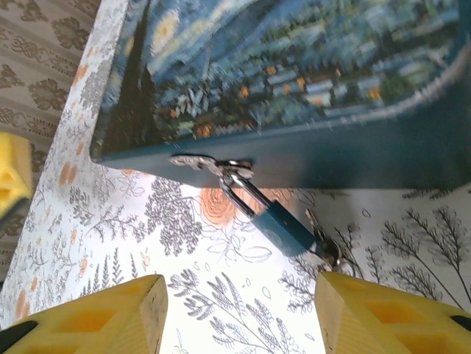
Does the hand's line of travel pass the metal hasp near 213,165 at a distance of 0.8 in or less? Yes or no? -> no
lateral/vertical alignment correction for the small dark bluish padlock near 281,226 -> right by 0.6 in, up by 0.2 in
Along the gripper's pointing direction, would the small dark bluish padlock near 281,226 lie beyond a 0.4 in advance? Yes or no? -> yes
From the wrist camera's point of view, how high or low is the starry-night box near 295,66 relative to the gripper's aim? -> up by 2.6 in
The starry-night box near 295,66 — depth? -> 2.9 in
